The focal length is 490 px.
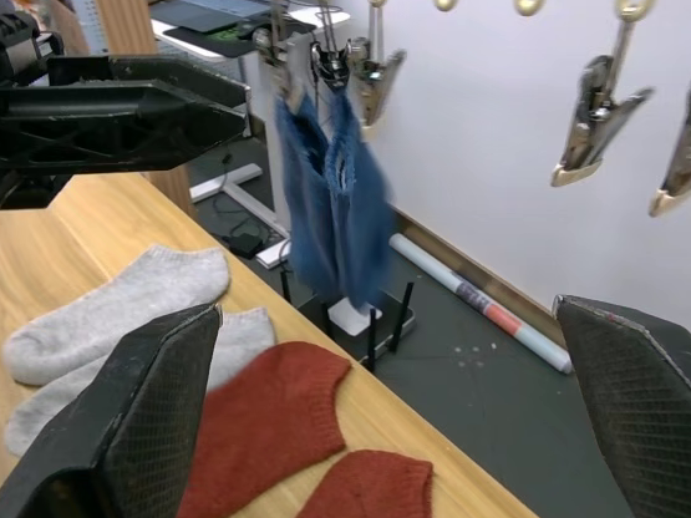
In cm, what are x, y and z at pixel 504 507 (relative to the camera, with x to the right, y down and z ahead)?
(9.5, 14.8, 28.5)

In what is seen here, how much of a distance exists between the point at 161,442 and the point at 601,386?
76 mm

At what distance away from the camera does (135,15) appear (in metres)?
0.47

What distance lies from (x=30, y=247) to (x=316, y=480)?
37.2 cm

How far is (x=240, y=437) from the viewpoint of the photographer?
31.5 centimetres

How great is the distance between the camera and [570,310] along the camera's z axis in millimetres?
99

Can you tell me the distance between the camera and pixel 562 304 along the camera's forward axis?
0.10 metres

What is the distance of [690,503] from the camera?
65mm

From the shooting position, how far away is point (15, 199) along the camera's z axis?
17.3 centimetres

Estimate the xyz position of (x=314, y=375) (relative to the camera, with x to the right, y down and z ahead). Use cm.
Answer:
(-2.3, 8.5, 35.3)

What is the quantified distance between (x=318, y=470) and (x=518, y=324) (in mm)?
1006

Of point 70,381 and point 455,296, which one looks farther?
point 455,296

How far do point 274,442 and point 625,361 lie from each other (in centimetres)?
27.3

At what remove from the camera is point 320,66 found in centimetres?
25.1

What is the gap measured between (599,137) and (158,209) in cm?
45.7

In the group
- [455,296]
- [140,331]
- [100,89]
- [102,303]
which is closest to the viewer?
[140,331]

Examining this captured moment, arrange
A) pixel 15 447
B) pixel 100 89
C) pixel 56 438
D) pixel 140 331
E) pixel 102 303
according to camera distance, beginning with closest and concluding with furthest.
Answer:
pixel 56 438
pixel 140 331
pixel 100 89
pixel 15 447
pixel 102 303

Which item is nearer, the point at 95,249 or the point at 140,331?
the point at 140,331

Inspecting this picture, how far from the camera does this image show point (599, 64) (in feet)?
0.54

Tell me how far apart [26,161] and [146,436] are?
126mm

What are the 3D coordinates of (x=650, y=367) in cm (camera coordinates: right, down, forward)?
(4.6, 1.7, 7.3)

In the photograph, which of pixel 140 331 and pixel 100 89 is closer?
pixel 140 331

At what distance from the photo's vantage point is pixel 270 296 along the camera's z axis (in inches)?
16.47
